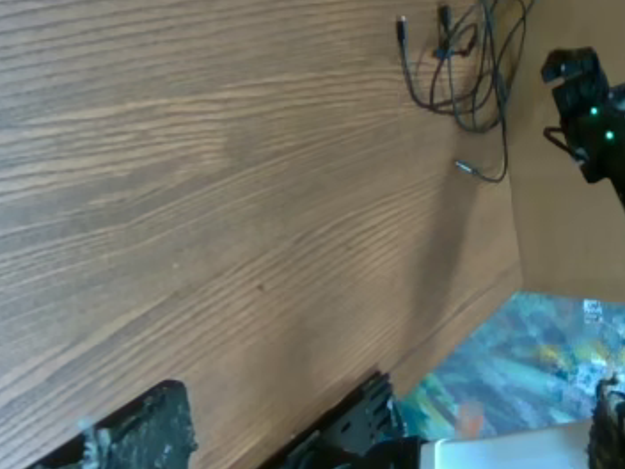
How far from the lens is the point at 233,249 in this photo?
0.569 meters

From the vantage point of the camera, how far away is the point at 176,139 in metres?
0.522

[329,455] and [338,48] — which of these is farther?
[338,48]

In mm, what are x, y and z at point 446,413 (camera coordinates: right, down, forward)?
(301, 397, 1272)

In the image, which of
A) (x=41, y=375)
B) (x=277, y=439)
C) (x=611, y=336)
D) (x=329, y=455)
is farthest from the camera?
(x=611, y=336)

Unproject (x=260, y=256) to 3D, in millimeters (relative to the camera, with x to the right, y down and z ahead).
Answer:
(-49, 21, 591)

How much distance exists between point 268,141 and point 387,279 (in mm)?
248

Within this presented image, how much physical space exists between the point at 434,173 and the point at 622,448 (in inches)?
28.73

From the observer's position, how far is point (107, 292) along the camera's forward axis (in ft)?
1.604

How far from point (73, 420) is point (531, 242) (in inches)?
29.31

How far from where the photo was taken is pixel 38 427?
45.9 cm

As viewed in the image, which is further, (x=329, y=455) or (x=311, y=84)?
(x=311, y=84)

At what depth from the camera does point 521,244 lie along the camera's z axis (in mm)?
972

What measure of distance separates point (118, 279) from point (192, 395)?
0.426 feet

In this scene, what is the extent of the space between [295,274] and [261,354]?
8.8 cm

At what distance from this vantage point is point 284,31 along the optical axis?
59.8 cm

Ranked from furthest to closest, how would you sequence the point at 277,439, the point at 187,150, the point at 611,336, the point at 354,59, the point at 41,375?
1. the point at 611,336
2. the point at 354,59
3. the point at 277,439
4. the point at 187,150
5. the point at 41,375

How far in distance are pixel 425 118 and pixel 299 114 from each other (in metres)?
0.229

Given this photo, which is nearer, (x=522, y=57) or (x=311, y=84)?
(x=311, y=84)

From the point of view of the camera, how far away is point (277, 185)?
0.602 metres

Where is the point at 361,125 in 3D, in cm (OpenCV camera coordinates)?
(6.0, -13.0, 68.3)

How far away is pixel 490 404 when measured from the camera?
1.168 metres

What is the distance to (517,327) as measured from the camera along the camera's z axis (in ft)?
3.460
